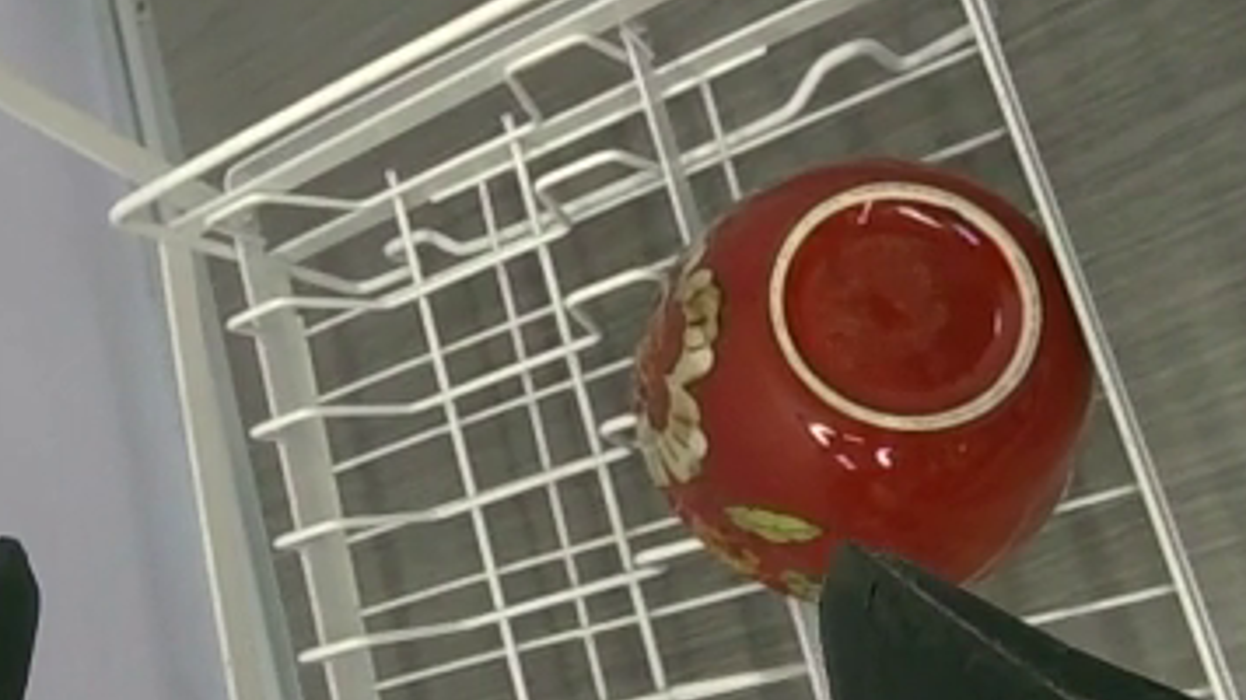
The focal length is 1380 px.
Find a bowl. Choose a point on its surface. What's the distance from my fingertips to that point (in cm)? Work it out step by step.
Where the fingertips would meet: pixel (424, 568), depth ≈ 14.9 cm
Bowl: pixel (859, 355), depth ≈ 30.1 cm
Ahead = object depth - fingertip depth = 30.1 - 14.9 = 15.2 cm
Right of the fingertips ≈ 9.2 cm
Down from the fingertips ≈ -2.8 cm
Distance = √(ahead² + right² + down²) = √(15.2² + 9.2² + (-2.8)²) = 18.0 cm
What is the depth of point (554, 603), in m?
0.47
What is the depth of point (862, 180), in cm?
31.7
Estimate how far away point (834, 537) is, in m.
0.31
